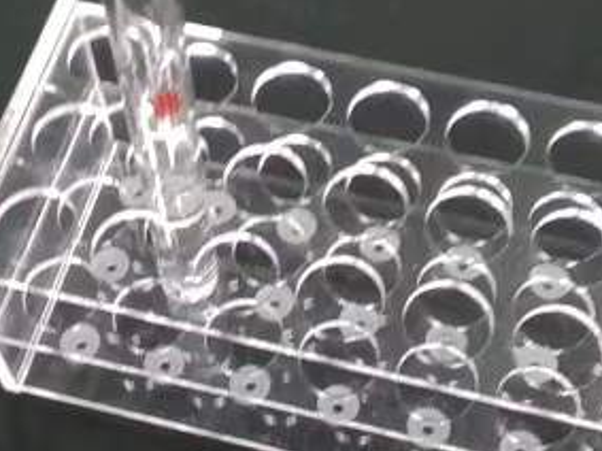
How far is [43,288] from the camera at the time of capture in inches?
12.89

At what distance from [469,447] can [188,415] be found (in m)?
0.07

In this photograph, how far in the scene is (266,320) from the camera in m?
0.36

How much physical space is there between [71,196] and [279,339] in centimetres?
6.8

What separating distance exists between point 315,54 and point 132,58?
0.07 meters

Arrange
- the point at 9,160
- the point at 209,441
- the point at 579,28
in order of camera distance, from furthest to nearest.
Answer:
the point at 579,28, the point at 209,441, the point at 9,160

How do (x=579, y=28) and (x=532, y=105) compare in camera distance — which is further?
(x=579, y=28)

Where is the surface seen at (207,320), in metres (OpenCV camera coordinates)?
(-0.025, 0.026, 0.354)

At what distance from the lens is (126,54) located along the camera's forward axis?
269 millimetres

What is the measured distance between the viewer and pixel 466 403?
344mm

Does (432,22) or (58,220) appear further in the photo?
(432,22)

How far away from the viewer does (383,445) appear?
13.42 inches

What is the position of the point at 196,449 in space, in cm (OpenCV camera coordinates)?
(-2.7, 5.8, 34.3)

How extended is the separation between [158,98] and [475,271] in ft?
0.39

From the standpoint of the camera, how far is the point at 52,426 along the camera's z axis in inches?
13.67

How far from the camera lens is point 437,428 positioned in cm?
34.1

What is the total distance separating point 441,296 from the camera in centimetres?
35.9

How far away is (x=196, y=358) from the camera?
351mm

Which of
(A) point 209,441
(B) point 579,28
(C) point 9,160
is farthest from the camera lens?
(B) point 579,28

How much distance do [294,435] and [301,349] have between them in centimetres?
2.2

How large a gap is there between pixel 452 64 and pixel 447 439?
123mm

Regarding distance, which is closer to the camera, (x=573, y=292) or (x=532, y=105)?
(x=532, y=105)

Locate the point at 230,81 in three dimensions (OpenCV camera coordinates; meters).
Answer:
(-0.019, -0.039, 0.346)
